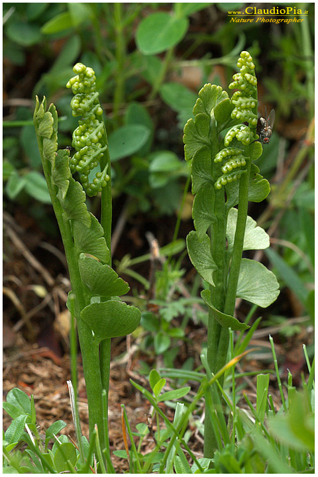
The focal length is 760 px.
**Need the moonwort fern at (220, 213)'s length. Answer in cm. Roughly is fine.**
8

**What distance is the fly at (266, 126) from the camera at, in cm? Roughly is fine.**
15

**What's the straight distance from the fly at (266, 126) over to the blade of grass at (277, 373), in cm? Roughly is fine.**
5

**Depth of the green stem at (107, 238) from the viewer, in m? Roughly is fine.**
0.15

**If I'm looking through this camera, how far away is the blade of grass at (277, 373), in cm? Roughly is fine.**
15

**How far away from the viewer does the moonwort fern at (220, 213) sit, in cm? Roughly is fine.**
15

